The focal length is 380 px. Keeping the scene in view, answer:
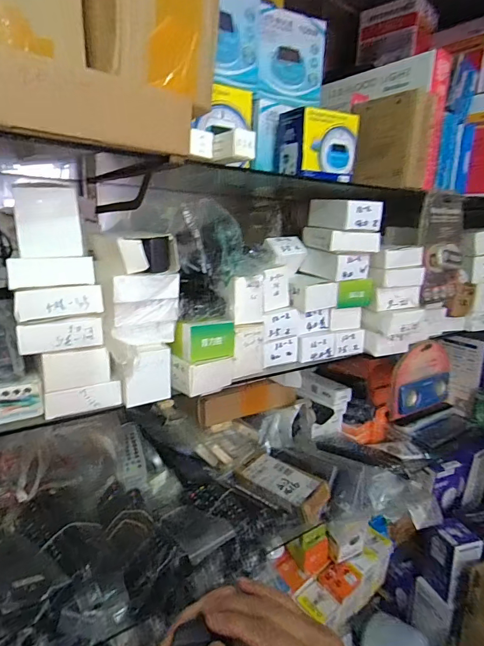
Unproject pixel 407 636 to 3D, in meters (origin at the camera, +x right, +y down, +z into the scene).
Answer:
(0.403, 0.762, 0.922)

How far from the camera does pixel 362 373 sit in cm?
86.0

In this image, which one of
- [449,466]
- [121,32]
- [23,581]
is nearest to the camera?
[121,32]

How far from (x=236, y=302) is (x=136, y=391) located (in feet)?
0.58

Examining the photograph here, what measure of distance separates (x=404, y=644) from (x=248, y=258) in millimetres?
1015

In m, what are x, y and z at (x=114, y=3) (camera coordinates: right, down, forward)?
(-0.108, -0.269, 0.320)

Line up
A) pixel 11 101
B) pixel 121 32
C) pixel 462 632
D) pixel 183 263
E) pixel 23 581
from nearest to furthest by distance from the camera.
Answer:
pixel 11 101 → pixel 121 32 → pixel 23 581 → pixel 183 263 → pixel 462 632

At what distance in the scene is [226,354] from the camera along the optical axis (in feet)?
1.61

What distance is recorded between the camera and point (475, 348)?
98.0 centimetres

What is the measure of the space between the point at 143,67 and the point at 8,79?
0.12 metres

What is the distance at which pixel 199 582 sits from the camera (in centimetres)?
48.4

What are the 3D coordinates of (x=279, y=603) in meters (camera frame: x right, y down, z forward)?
(0.033, 0.250, 0.336)

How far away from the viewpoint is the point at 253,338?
52.4 cm

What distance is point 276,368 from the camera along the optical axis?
1.917 feet

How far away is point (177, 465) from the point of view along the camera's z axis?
2.138ft

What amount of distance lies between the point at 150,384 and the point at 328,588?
62.2cm

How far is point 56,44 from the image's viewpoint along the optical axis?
1.100ft

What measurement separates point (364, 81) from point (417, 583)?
3.800ft

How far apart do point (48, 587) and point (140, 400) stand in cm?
20.0

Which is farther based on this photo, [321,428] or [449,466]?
[449,466]

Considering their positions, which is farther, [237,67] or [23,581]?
[237,67]

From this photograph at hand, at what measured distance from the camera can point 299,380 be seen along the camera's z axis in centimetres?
72.3

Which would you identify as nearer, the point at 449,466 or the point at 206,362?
the point at 206,362
